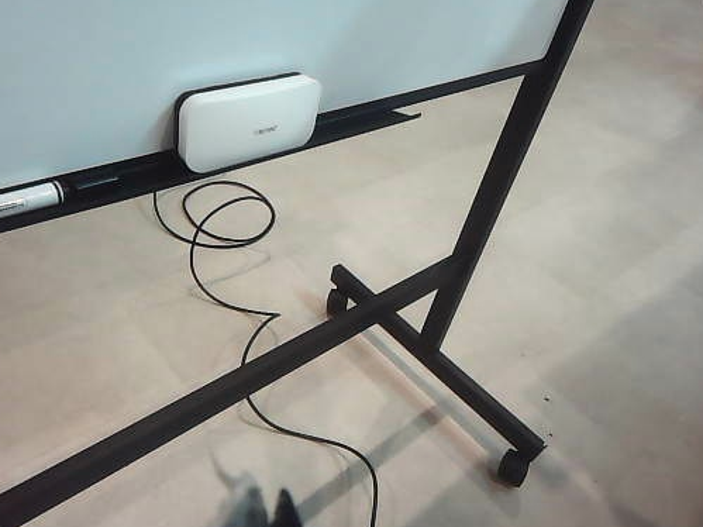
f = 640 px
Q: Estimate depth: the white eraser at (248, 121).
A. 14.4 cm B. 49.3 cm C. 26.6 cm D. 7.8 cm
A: B
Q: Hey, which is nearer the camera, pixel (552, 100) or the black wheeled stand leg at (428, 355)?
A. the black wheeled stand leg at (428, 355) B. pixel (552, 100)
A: A
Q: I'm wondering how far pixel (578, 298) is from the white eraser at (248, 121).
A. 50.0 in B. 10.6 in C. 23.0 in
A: A
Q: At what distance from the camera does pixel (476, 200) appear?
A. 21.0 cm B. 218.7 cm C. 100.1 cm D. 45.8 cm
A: C
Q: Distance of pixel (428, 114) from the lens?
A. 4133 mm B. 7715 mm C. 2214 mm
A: C
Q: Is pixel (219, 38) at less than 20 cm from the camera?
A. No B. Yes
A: A
